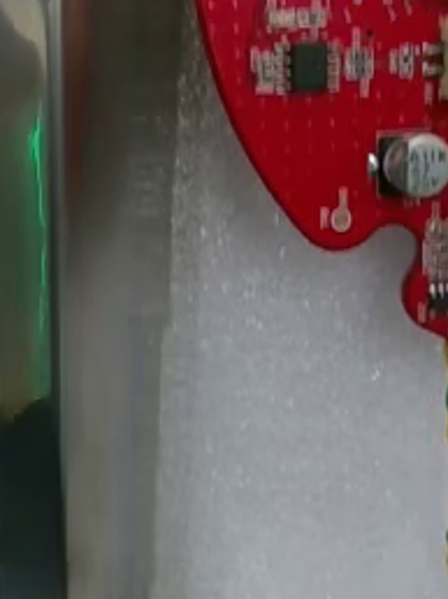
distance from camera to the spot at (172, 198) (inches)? 4.6 inches.
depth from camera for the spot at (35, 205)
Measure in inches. 3.7 inches.
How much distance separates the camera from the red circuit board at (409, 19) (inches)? 3.9 inches.
